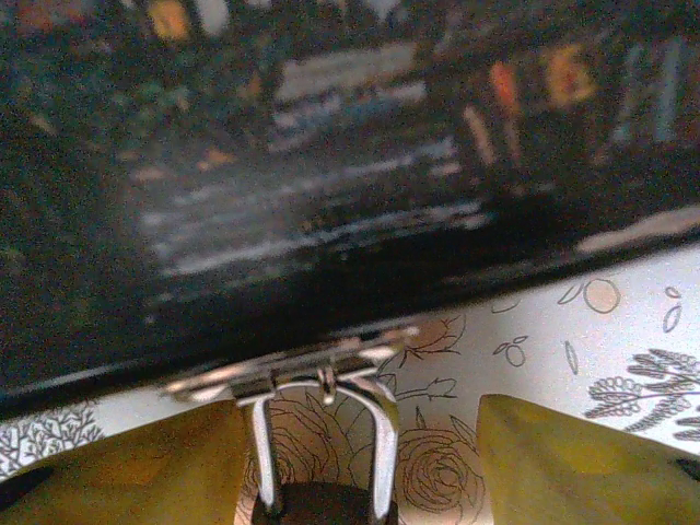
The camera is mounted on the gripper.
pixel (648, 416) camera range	4.2 in.
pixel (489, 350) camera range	4.4 in.
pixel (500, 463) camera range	3.0 in.
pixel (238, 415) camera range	3.4 in.
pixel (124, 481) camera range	2.8 in.
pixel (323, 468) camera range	4.3 in.
